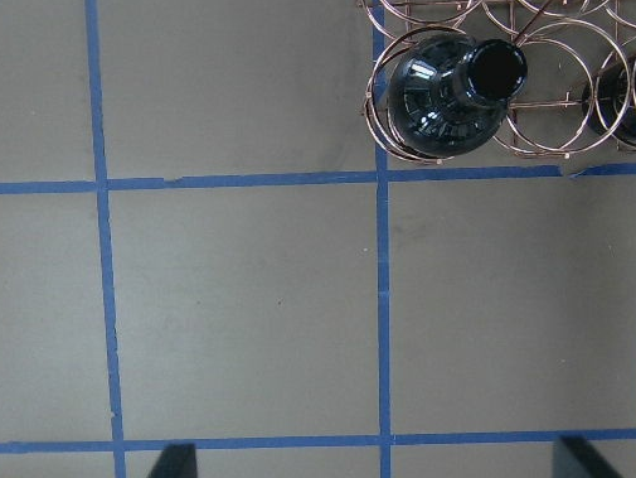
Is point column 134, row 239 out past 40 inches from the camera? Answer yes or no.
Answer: No.
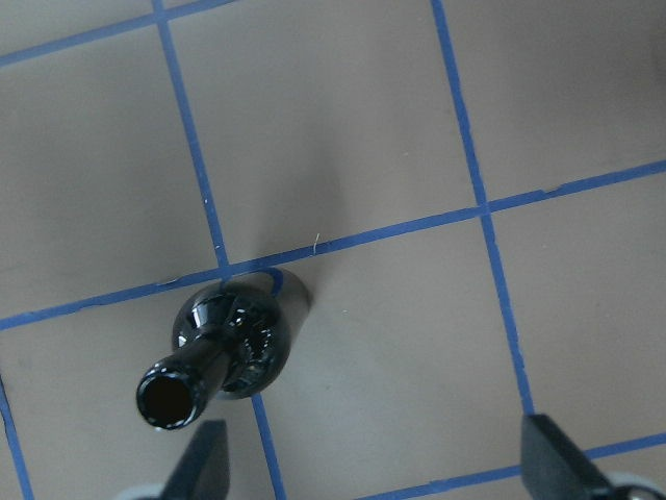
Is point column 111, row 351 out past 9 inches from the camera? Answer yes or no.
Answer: Yes.
